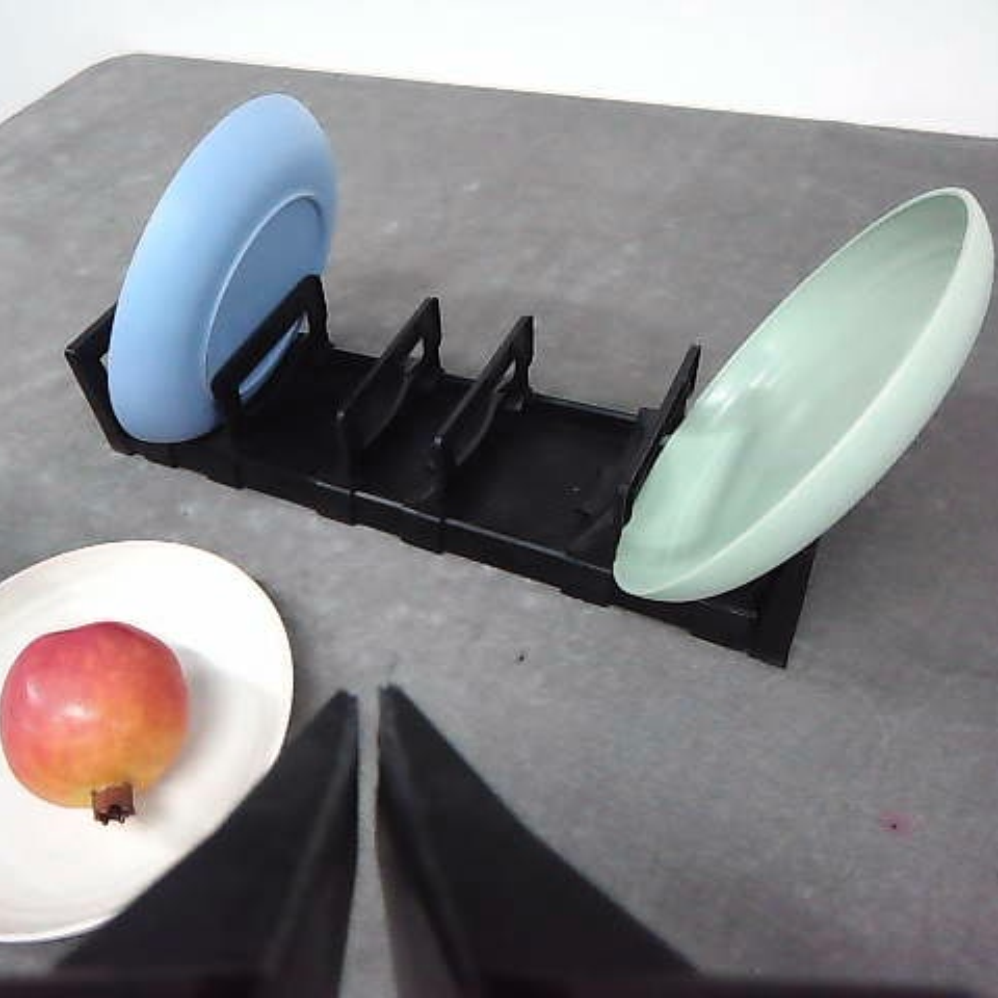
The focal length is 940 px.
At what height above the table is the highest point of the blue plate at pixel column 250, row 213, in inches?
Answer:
Approx. 7.3 in
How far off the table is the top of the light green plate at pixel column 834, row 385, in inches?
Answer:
Approx. 7.0 in
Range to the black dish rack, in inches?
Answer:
Approx. 20.5 in
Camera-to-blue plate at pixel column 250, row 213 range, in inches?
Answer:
Approx. 18.1 in
